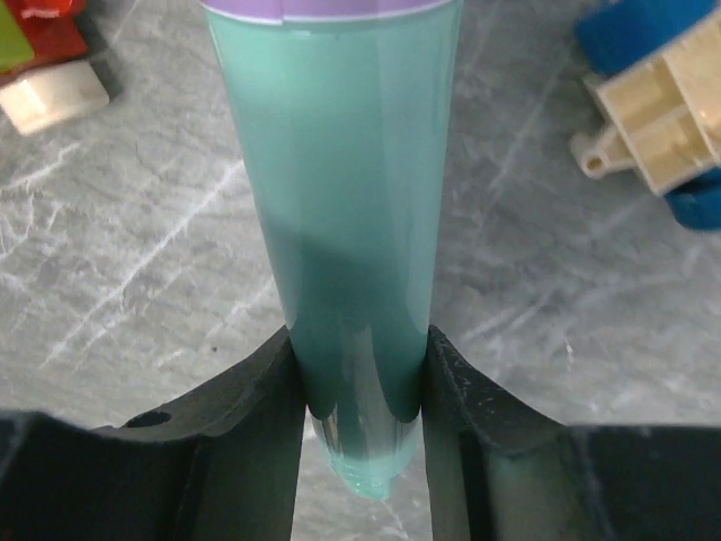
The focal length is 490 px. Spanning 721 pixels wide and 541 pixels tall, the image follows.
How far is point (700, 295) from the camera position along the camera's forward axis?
154 mm

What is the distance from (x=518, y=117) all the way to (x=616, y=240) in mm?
52

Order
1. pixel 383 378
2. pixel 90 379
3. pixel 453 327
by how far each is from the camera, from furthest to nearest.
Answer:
pixel 90 379 → pixel 453 327 → pixel 383 378

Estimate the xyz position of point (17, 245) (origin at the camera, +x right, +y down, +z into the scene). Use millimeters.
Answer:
(-137, -10, 201)

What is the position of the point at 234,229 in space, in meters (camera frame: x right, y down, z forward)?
(-0.045, -0.015, 0.177)

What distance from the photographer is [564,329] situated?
0.171 meters

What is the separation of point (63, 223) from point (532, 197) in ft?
0.564

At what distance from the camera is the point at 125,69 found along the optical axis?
156 mm

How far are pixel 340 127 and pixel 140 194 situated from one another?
5.38 inches

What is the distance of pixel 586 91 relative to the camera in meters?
0.132

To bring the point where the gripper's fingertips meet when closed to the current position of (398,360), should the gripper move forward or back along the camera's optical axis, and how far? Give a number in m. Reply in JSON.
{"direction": "back", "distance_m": 0.039}

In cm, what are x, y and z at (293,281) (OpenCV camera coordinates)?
(-1.3, 0.2, 9.3)

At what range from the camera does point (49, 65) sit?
0.140 m

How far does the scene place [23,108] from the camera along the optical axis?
13.9cm

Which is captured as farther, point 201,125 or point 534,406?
point 534,406

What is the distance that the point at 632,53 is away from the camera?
10.0 cm

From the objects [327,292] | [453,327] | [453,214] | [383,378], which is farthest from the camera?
[453,327]

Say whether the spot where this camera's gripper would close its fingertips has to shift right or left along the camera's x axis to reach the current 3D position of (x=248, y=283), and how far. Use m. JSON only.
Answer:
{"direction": "left", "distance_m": 0.045}

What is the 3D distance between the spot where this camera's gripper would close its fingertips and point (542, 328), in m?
0.067

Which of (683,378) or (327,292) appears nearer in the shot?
(327,292)

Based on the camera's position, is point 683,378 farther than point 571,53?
Yes

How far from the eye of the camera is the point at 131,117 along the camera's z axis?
0.164 meters

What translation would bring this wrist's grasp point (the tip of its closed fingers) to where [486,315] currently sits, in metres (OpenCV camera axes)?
(0.043, -0.002, 0.025)

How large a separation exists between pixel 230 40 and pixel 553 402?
0.176 m

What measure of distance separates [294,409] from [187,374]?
0.123 m

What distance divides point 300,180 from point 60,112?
0.106 metres

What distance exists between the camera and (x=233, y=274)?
18.7cm
